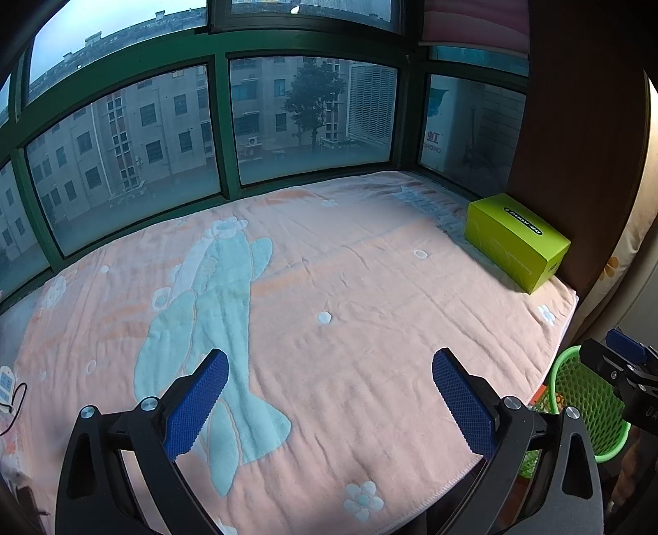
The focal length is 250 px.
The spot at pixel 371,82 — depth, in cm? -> 62.6cm
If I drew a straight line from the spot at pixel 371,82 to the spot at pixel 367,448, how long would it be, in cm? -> 90.9cm
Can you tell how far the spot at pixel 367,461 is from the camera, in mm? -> 201mm
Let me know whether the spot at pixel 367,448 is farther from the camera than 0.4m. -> nope
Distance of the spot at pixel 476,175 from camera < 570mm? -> nope
